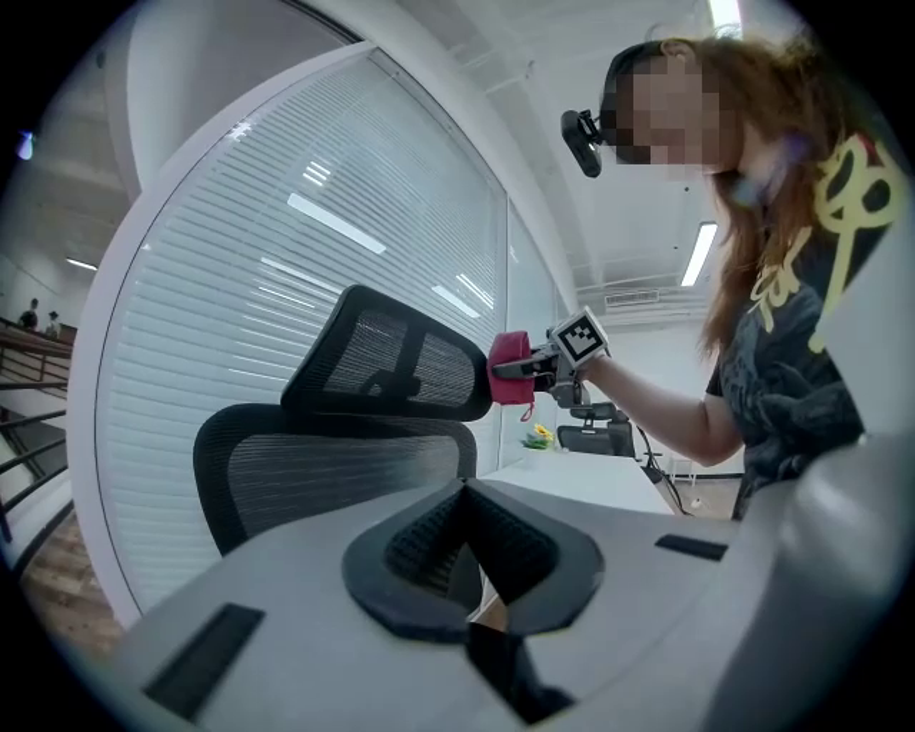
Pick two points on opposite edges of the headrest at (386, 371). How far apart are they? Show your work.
Physical size ≈ 17.2 cm
Edge pixels: (384, 414), (391, 298)
Size in the image = √((391 − 384)² + (414 − 298)²) = 116 px
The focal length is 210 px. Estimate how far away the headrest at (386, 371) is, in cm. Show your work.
Depth = focal length × physical size / size in the image = 210 × 17.2 / 116 = 31.1 cm
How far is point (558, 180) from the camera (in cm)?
178.0
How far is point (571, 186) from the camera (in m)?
1.806
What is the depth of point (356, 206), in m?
0.426
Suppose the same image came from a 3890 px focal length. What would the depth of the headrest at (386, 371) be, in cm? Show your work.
Depth = focal length × physical size / size in the image = 3890 × 17.2 / 116 = 576.8 cm
